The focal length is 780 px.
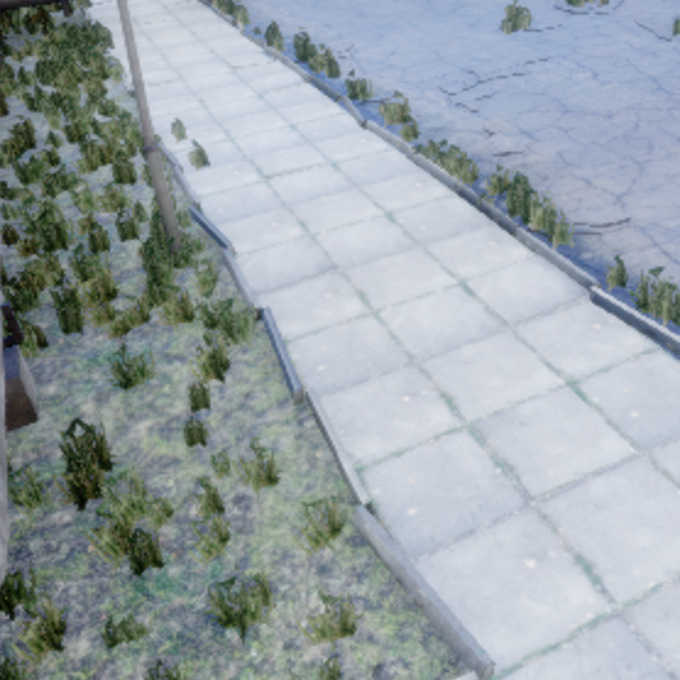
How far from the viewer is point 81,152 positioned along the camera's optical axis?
12.1 m

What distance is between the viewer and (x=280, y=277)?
28.8ft

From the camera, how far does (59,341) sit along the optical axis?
8418 millimetres

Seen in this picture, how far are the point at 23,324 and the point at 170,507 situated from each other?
308 centimetres

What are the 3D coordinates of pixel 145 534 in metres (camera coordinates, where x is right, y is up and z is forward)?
(-1.26, -1.28, 5.59)

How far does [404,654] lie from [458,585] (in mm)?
574

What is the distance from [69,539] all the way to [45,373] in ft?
7.65

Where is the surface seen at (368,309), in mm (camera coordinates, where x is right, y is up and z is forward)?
(320, 329, 8041)

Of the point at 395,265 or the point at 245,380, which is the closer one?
the point at 245,380

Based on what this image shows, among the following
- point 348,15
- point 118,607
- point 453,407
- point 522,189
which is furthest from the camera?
point 348,15

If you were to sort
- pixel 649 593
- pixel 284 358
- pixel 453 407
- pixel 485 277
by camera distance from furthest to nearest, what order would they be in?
1. pixel 485 277
2. pixel 284 358
3. pixel 453 407
4. pixel 649 593

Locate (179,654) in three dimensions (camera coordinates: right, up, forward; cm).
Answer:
(-95, -192, 515)

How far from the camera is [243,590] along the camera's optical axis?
16.9 feet

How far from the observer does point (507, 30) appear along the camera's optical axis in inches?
637

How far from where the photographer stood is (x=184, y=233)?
978 cm

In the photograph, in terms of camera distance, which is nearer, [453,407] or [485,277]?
[453,407]

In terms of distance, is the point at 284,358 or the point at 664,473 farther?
the point at 284,358

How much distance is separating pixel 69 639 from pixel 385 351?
11.2 feet

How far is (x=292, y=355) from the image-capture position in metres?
7.58

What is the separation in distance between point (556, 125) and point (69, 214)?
7090 mm

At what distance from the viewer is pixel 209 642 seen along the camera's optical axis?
17.0ft

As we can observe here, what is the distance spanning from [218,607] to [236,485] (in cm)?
129

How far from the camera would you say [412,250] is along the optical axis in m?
8.92
